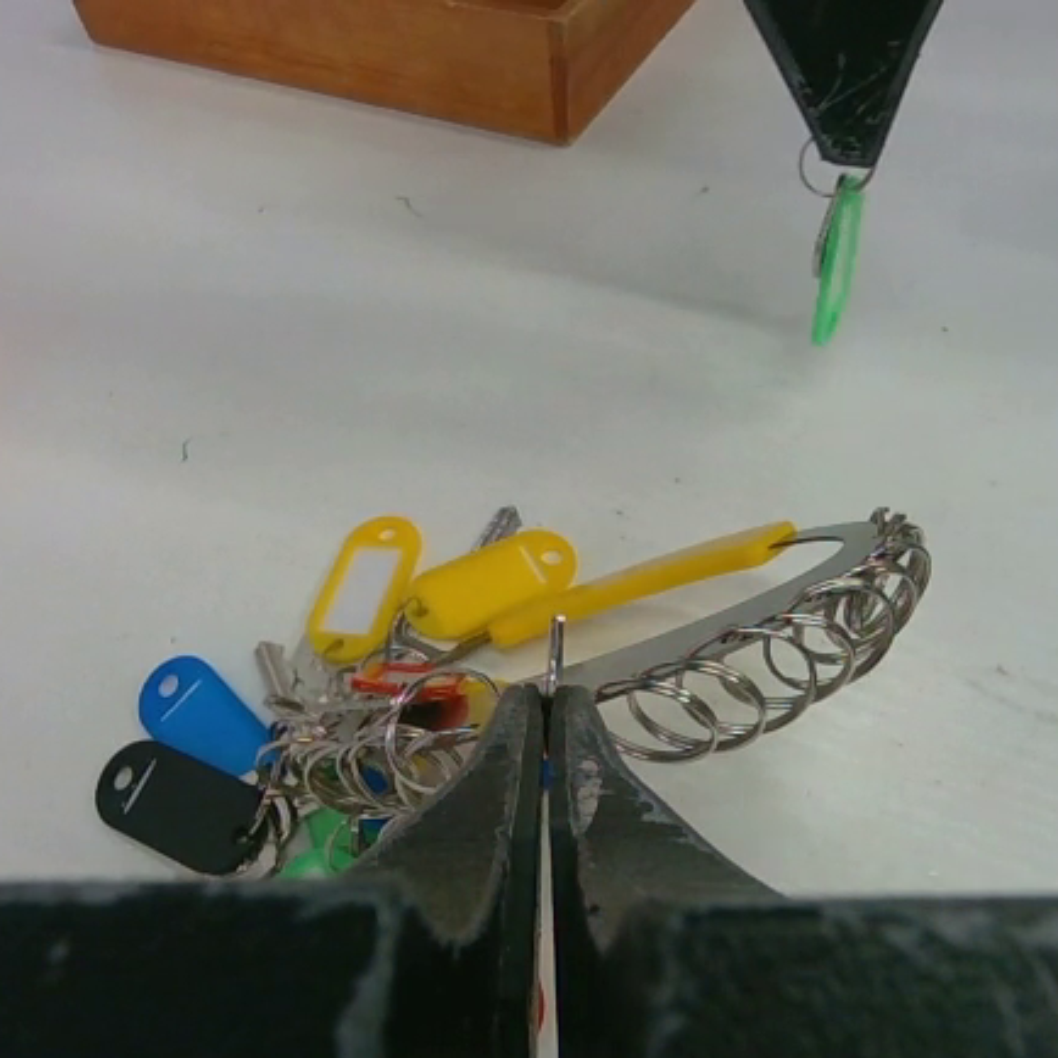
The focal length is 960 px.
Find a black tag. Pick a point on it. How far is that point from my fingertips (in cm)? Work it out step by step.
Where the fingertips would meet: pixel (548, 706), depth ≈ 14.9 cm
Black tag: pixel (188, 810), depth ≈ 21.8 cm
Forward = object depth − fingertip depth = 21.8 − 14.9 = 6.9 cm
Right of the fingertips ≈ -8.4 cm
Down from the fingertips ≈ 3.3 cm
Straight-line distance = √(forward² + right² + down²) = √(6.9² + (-8.4)² + 3.3²) = 11.4 cm
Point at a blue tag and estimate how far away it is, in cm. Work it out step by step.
Position in the image: (188, 708)
Edges: (186, 752), (222, 680)
Apparent size = √((222 − 186)² + (752 − 680)²) = 80 px
Physical size ≈ 1.9 cm
Distance = focal length × physical size / apparent size = 960 × 1.9 / 80 = 22.8 cm
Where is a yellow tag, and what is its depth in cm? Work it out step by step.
Position in the image: (454, 598)
Edges: (408, 620), (574, 551)
Apparent size = √((574 − 408)² + (620 − 551)²) = 180 px
Physical size ≈ 4.8 cm
Distance = focal length × physical size / apparent size = 960 × 4.8 / 180 = 25.6 cm
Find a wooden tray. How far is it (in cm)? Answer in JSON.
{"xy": [518, 67], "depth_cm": 35.9}
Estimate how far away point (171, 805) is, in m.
0.219
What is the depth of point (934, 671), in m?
0.235
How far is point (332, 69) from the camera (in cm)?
40.2
